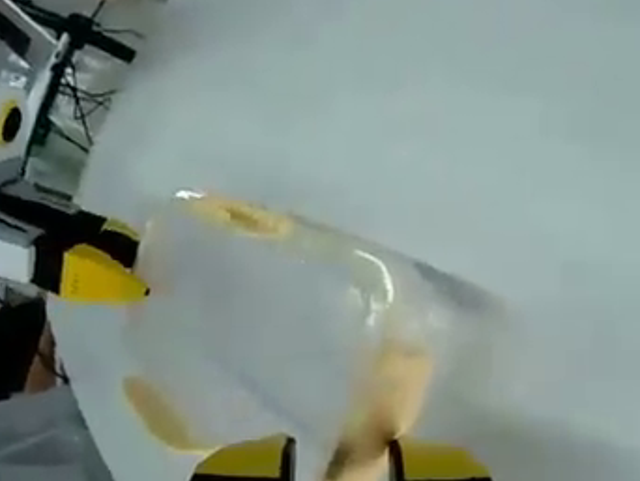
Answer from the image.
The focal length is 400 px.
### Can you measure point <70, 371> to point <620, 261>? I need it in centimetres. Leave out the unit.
63.7

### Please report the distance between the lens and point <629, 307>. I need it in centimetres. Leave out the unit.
12.7

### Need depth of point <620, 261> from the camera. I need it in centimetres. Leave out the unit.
13.4

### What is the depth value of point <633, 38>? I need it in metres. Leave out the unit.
0.143

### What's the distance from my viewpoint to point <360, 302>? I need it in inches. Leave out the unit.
8.1

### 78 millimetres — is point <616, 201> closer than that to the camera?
no

